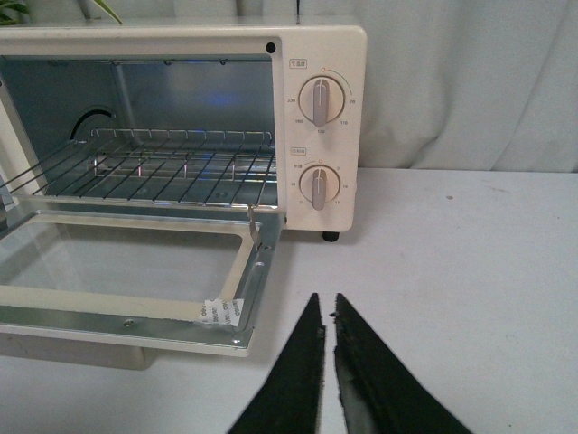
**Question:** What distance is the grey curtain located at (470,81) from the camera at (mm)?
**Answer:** 448 mm

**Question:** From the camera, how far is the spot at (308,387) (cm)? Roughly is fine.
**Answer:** 6 cm

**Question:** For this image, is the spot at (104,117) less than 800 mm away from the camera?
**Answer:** yes

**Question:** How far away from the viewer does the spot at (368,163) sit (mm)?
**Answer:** 534 mm

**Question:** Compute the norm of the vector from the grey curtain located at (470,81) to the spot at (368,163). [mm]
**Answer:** 166 mm

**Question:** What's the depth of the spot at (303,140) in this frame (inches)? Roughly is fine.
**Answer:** 12 in

